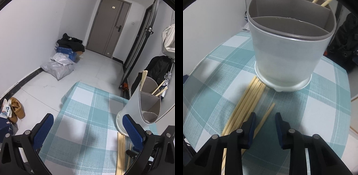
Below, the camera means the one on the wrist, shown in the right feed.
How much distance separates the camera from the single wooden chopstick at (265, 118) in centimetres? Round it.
12 centimeters.
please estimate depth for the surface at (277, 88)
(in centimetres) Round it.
14 centimeters.
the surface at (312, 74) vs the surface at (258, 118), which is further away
The surface at (312, 74).
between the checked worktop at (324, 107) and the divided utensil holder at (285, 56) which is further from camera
The checked worktop.
